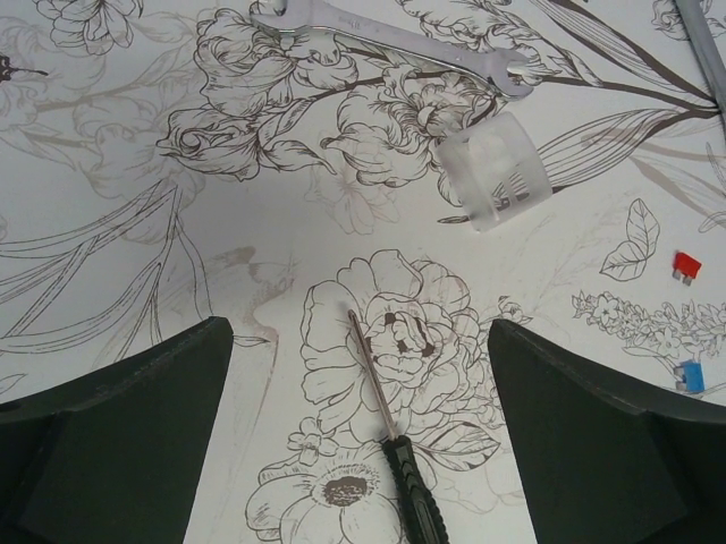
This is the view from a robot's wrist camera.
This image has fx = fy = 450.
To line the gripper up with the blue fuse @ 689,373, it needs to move nine inches to the right.
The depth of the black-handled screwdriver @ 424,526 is nine inches.
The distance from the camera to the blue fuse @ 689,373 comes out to twelve inches.
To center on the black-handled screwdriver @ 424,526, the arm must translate right.
